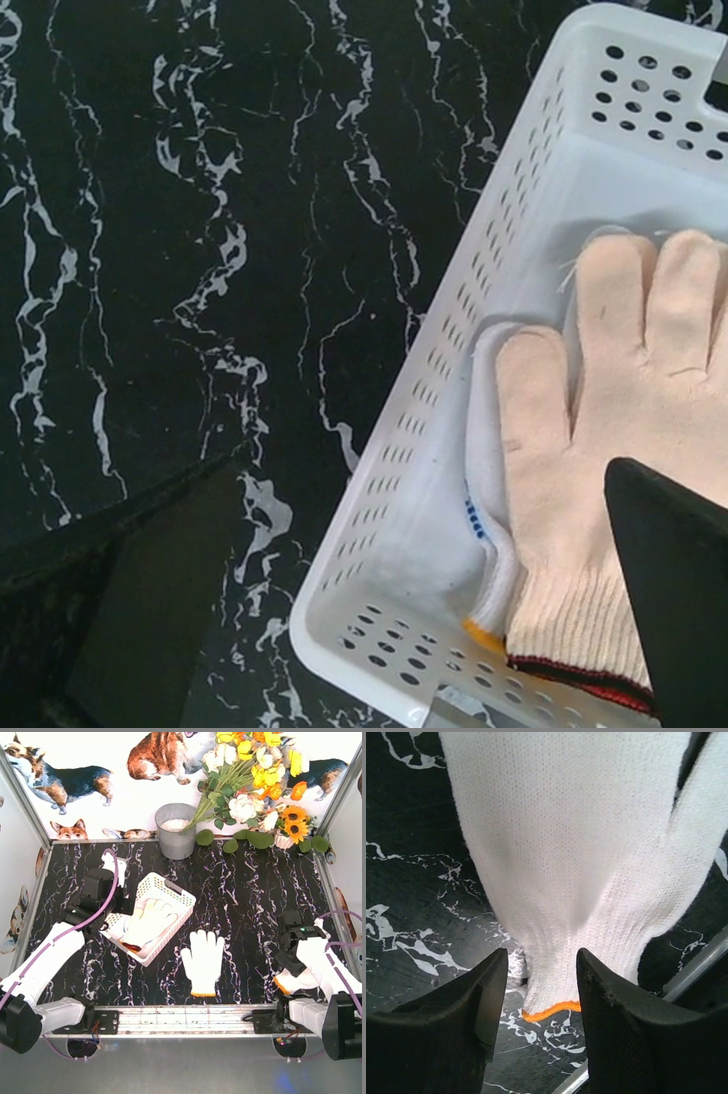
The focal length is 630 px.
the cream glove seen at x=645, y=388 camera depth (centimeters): 28.5
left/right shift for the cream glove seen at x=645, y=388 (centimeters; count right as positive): 10.0
